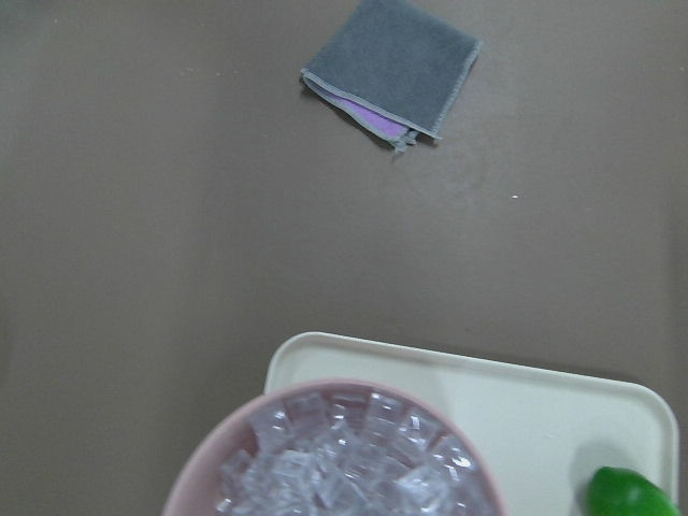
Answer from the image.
Q1. Range to point (120, 105)?
A1. 45.1 cm.

Q2. Range to point (295, 317)?
A2. 40.1 cm.

Q3. Range to point (176, 270)?
A3. 41.3 cm.

Q4. Range to point (152, 383)?
A4. 39.0 cm.

Q5. Range to point (612, 484)?
A5. 33.3 cm.

Q6. Range to point (13, 304)?
A6. 40.7 cm.

Q7. How far from the camera would you say point (124, 116) is?
A7. 44.8 cm.

